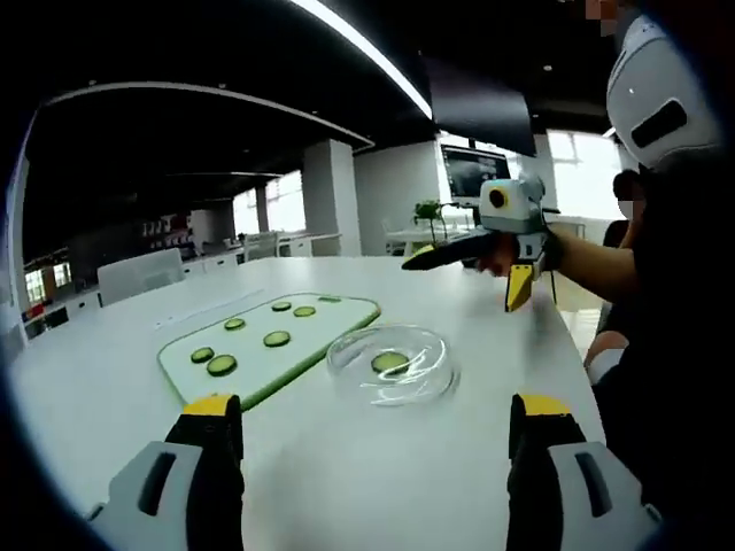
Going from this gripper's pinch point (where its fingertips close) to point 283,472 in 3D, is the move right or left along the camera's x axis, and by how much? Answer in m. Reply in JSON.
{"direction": "left", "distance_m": 0.050}

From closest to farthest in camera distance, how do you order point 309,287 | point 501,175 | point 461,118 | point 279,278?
point 309,287 < point 279,278 < point 461,118 < point 501,175

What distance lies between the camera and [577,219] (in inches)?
125.55

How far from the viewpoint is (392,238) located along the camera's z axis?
2.413 m

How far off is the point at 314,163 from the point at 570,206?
509.7 cm

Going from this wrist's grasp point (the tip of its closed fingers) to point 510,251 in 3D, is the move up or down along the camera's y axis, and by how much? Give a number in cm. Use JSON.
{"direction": "up", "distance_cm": 8.8}

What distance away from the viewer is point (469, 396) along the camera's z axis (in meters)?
0.154

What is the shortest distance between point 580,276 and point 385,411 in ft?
1.076

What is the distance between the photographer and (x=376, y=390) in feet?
0.573

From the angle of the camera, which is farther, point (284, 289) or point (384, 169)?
point (384, 169)

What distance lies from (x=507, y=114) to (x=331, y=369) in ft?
3.754

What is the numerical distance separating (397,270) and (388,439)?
0.501 meters

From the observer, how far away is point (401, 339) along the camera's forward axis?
0.256 meters

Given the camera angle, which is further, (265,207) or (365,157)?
(265,207)

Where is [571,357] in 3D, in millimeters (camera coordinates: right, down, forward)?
(185, 73, 164)

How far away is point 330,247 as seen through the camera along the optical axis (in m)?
4.317

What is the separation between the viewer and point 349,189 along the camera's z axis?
4652 mm

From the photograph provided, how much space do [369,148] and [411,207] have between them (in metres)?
1.730

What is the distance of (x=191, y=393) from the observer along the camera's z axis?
149mm

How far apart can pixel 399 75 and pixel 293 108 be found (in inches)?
61.17

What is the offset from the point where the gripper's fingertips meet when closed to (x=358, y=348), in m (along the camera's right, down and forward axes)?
(-0.014, 0.020, 0.120)

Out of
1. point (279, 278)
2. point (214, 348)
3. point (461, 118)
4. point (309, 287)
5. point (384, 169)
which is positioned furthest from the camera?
point (384, 169)

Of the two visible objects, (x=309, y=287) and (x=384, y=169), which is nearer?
(x=309, y=287)

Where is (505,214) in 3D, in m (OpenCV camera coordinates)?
(0.160, -0.081, 0.258)

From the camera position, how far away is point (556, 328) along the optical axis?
22.2 centimetres

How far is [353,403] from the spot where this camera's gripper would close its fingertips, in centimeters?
5.6

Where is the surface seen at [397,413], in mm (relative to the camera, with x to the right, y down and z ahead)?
(16, 91, 148)
